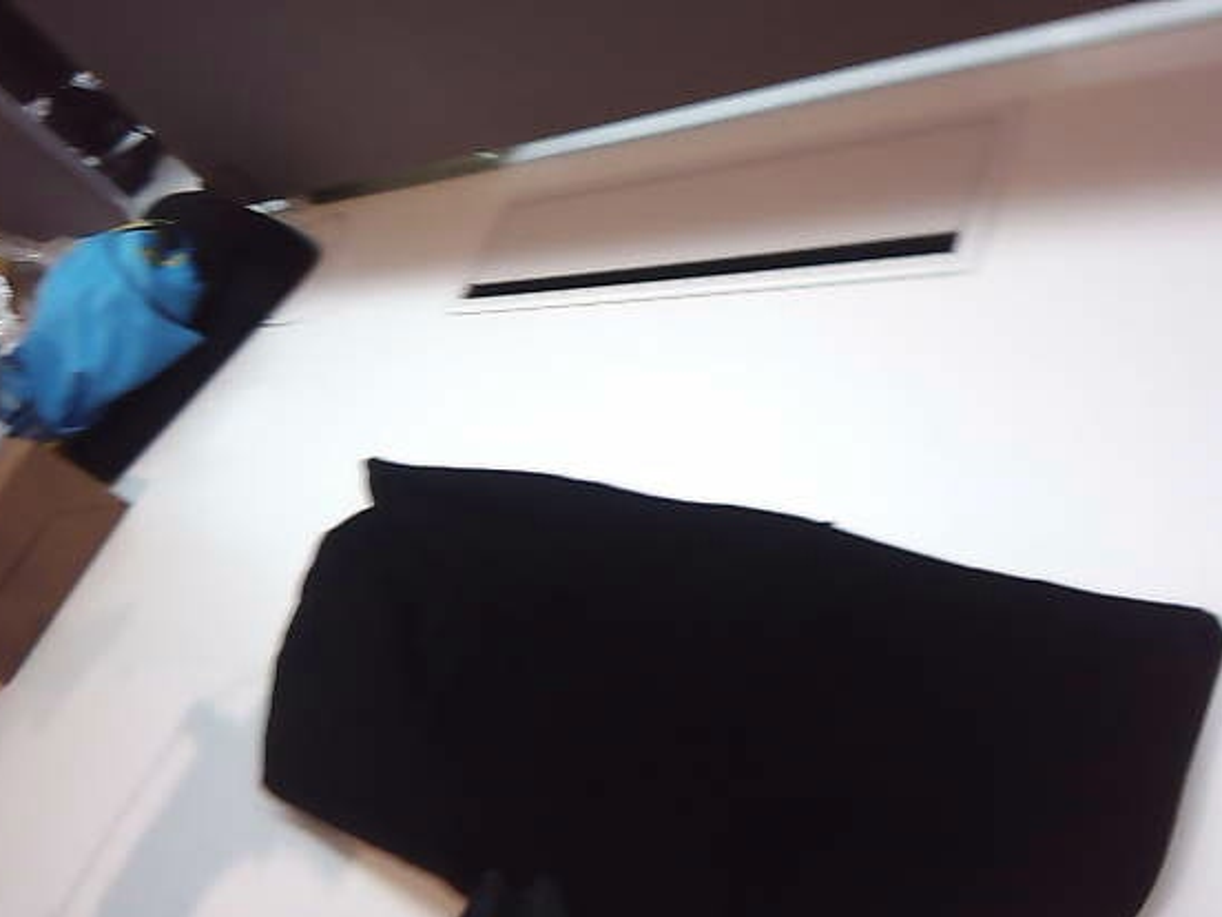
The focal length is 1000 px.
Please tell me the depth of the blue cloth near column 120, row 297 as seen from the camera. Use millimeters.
875 millimeters.
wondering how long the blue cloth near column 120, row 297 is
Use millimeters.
192 millimeters.
